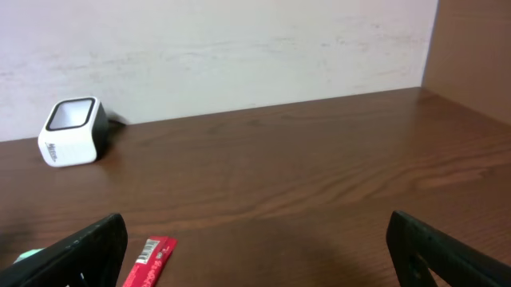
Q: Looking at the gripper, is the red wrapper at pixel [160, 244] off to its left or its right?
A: left
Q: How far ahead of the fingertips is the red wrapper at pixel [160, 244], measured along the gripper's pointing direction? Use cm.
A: 14.1
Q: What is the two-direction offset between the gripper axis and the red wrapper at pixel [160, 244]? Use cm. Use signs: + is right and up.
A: [-10.3, -15.1]
